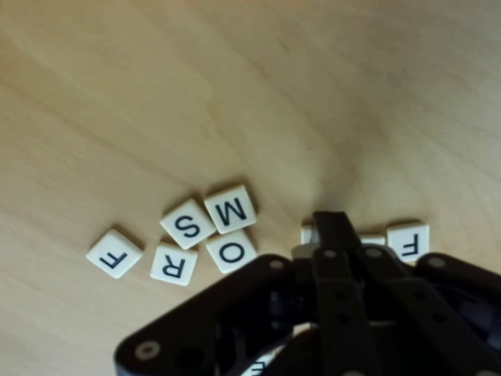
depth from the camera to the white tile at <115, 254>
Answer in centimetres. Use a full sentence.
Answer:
The z-distance from the camera to the white tile at <115, 254> is 17.1 cm.
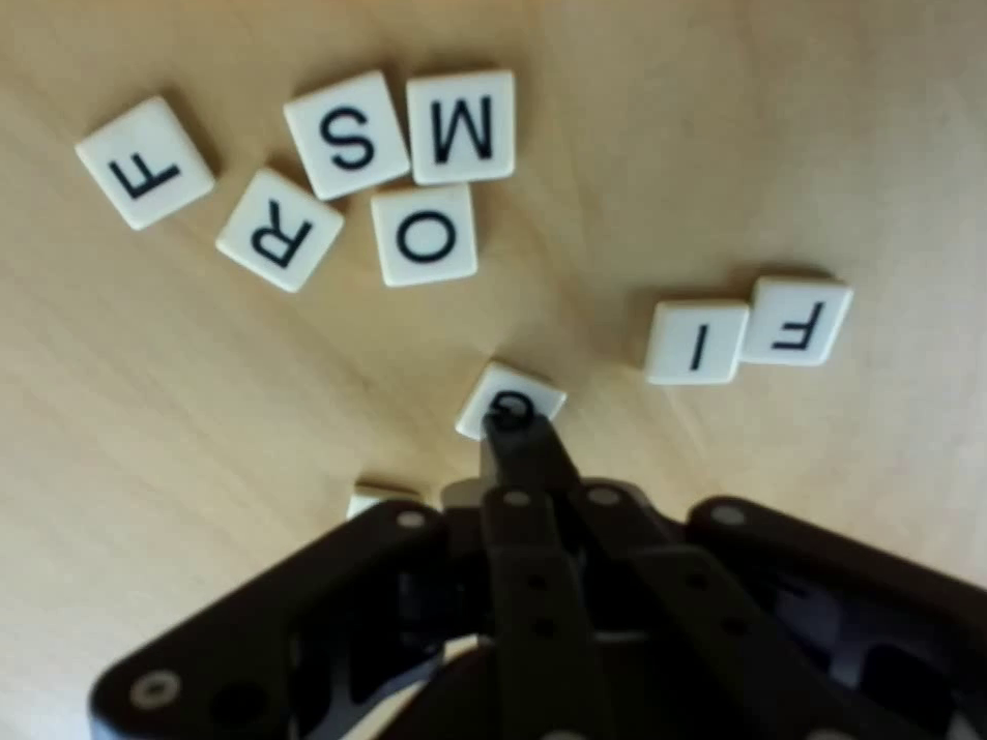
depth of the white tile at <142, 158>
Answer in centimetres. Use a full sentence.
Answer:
The z-distance from the camera to the white tile at <142, 158> is 13.7 cm.
